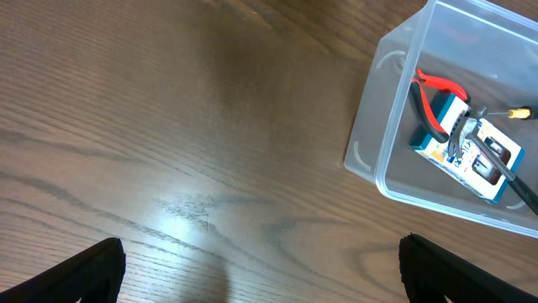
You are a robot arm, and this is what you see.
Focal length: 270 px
If the hand keeps moving straight where it points, how far until the fingertips are level with the screwdriver? Roughly 0.254m.
do i go right to grab the container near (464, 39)? Yes.
fingers to the pliers near (432, 81) how far Roughly 0.323m.
Side offset from my fingertips to the screwdriver? Roughly 0.315m right.
Along the gripper's forward direction, how far do the fingertips have left to the container? About 0.241m, forward only.
Should the arm shift up or down, in the image from its camera, to be aimed at the container? Shift up, then it points at the container.
